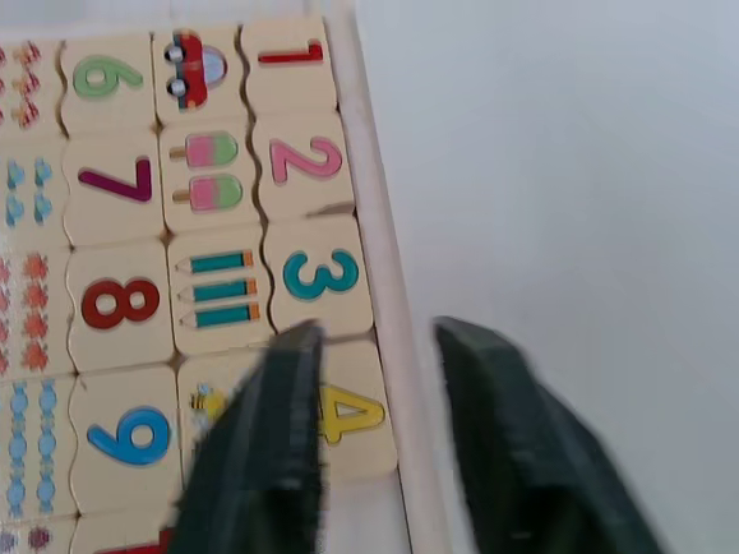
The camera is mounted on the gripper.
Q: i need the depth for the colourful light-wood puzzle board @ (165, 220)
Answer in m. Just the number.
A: 0.141
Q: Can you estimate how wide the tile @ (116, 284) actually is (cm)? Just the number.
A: 2.6
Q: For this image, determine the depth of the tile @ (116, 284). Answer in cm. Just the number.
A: 13.7
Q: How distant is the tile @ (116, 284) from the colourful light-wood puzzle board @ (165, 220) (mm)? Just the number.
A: 22
